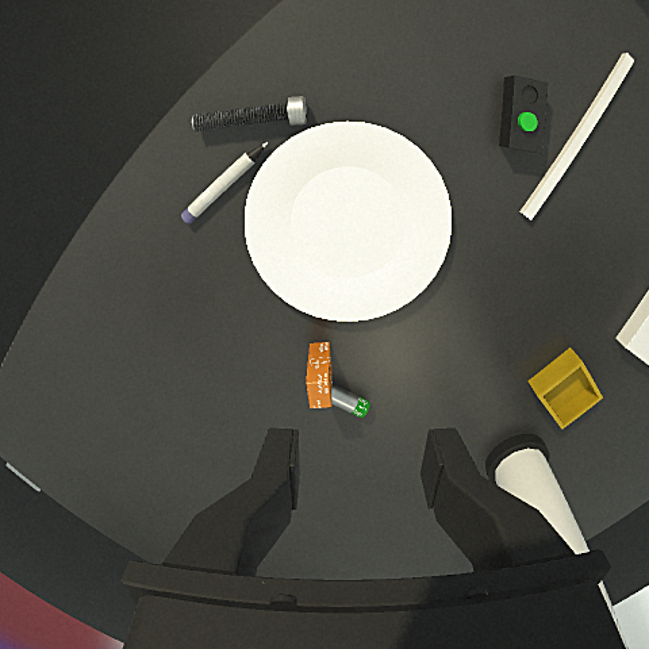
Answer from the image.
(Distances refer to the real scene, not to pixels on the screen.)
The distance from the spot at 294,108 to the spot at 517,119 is 18.8 cm.
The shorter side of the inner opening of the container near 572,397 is 5.5 cm.
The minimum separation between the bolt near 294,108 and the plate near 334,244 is 0.5 cm.
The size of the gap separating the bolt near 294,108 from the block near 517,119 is 17.4 cm.
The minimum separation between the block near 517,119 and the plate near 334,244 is 6.6 cm.
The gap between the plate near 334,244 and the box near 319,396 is 3.3 cm.
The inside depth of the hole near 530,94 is 0.3 cm.
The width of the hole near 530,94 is 1.7 cm.
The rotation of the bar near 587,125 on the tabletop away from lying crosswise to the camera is 59 degrees.
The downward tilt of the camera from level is 62 degrees.
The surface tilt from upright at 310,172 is 68 degrees.
